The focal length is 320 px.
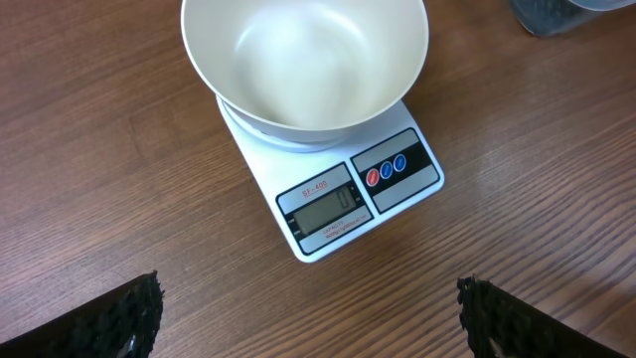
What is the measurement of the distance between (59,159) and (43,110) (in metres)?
0.050

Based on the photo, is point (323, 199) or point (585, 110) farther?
point (585, 110)

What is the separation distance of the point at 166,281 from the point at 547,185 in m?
0.364

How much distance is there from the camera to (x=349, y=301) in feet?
0.895

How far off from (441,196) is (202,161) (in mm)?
224

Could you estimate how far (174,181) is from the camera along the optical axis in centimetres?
28.3

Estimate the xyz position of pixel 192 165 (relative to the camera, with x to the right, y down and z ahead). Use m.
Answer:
(-0.113, -0.013, 0.288)

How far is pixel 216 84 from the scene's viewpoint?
21.3 cm

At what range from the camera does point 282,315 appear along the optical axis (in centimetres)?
26.5

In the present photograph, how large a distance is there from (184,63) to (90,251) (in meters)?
0.188

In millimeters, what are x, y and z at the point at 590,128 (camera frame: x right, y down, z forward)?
(289, -54, 338)

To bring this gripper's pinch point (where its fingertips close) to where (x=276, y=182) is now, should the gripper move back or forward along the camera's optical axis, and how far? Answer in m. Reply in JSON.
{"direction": "forward", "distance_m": 0.173}

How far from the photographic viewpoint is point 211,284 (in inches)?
10.47

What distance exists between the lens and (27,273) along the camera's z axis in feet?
0.836

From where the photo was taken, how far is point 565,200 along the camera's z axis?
315 millimetres

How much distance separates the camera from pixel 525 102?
338 millimetres

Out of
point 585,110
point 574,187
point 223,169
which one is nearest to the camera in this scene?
point 223,169

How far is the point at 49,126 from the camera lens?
0.933 feet

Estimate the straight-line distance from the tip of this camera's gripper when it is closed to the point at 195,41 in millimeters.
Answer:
189

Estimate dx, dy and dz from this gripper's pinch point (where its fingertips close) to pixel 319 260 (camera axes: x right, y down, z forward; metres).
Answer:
(0.002, 0.035, 0.183)

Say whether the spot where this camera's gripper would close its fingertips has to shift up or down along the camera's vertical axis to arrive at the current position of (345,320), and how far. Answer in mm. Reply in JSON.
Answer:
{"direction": "down", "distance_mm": 84}

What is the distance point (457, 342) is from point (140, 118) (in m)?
0.344

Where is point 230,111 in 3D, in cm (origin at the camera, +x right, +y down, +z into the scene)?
(-7.4, -5.7, 26.9)

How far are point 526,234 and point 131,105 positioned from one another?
1.275 feet

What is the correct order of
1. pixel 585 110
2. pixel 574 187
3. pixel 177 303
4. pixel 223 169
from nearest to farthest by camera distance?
pixel 177 303
pixel 223 169
pixel 574 187
pixel 585 110

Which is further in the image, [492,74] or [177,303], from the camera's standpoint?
[492,74]
